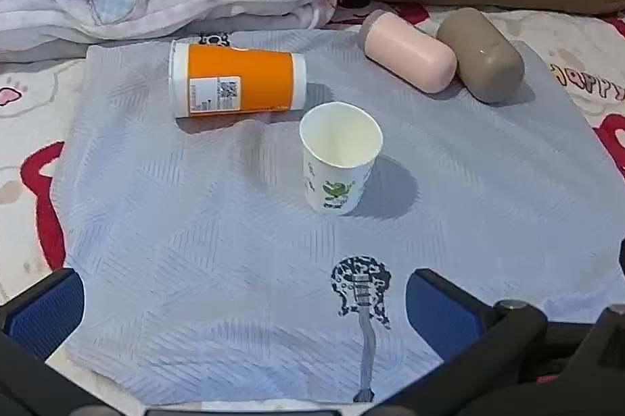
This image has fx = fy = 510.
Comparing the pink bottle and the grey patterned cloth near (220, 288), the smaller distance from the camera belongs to the grey patterned cloth.
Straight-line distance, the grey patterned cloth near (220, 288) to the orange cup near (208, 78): 19.7 cm.
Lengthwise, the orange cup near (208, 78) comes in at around 13.1 cm.
